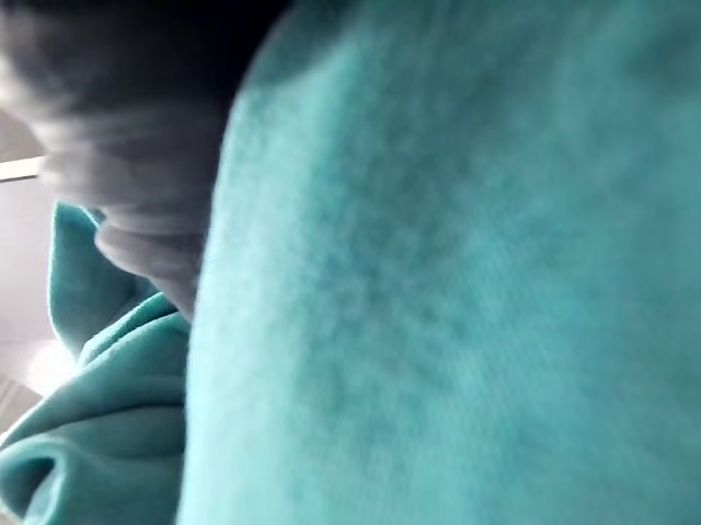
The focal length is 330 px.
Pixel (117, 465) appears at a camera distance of 0.07 metres.
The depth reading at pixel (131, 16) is 0.04 metres.
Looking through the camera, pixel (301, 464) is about 0.06 metres away.
